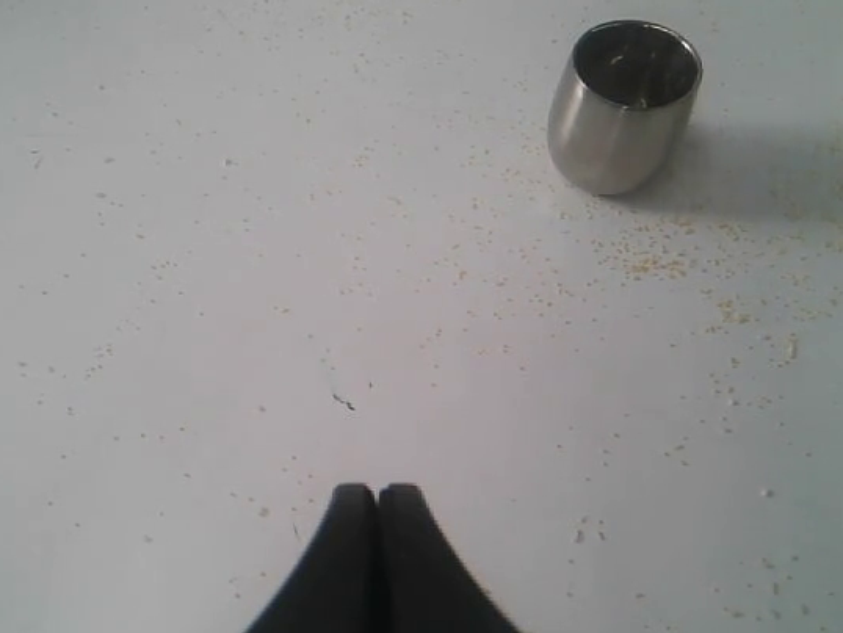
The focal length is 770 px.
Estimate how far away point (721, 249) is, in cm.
43.8
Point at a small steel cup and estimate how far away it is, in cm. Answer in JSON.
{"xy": [629, 83], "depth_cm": 44.6}
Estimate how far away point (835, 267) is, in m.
0.429
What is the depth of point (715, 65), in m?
0.507
